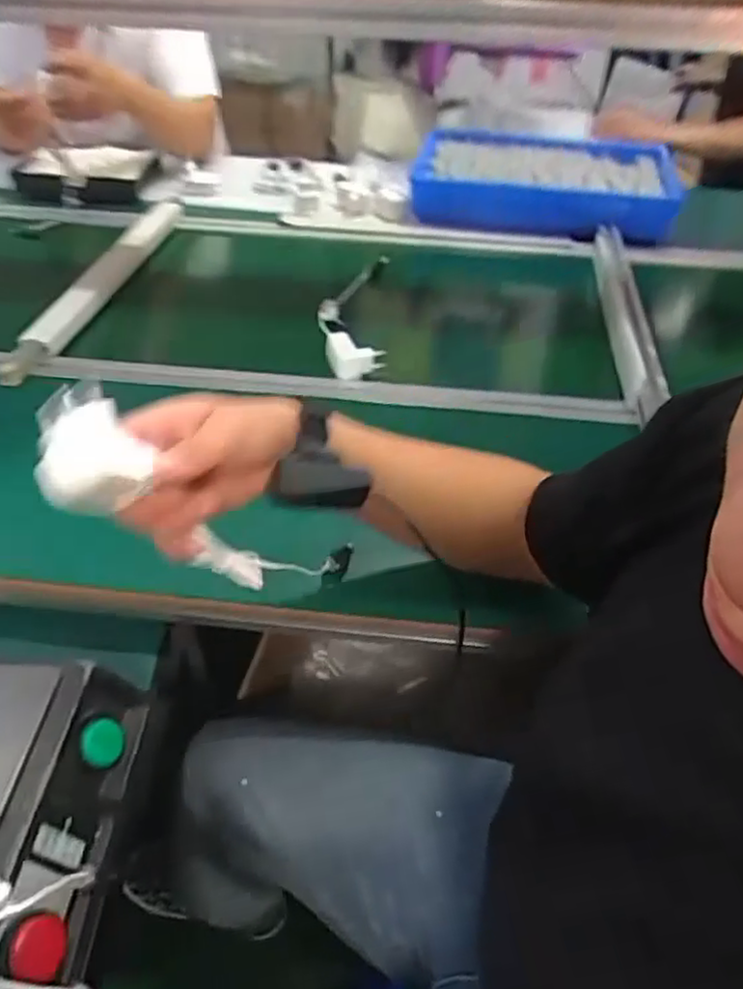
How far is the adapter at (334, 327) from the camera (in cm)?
93.9
